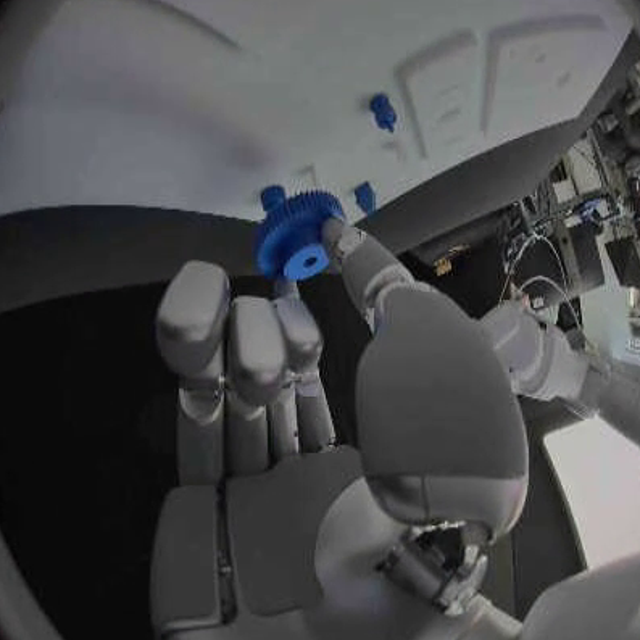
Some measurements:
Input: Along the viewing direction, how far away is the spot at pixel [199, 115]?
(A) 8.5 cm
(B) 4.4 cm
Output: (A)
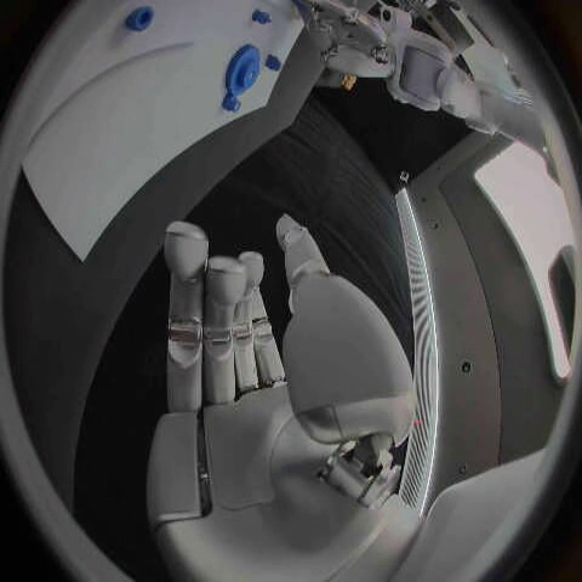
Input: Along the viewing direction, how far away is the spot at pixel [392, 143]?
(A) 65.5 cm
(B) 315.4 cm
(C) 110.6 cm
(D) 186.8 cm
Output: (D)
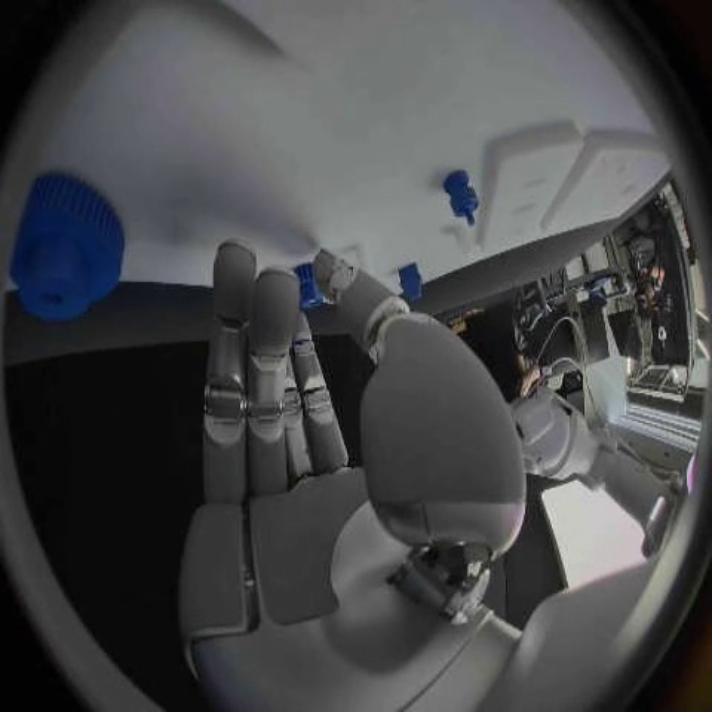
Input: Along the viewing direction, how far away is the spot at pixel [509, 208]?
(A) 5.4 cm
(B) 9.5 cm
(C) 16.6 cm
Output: (B)
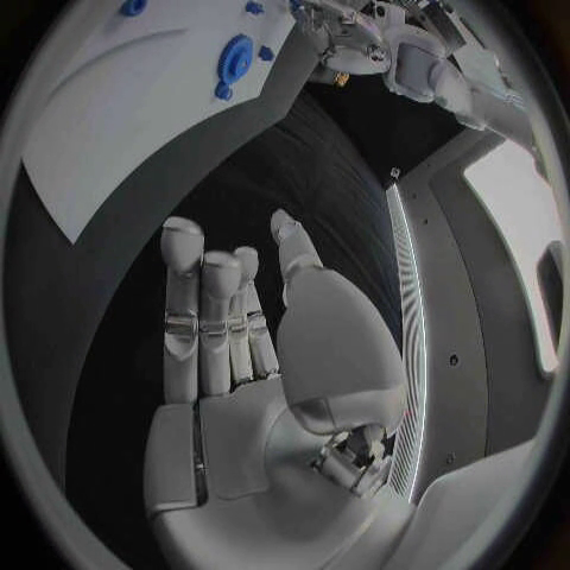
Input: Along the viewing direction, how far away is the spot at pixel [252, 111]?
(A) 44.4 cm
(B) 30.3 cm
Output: (B)
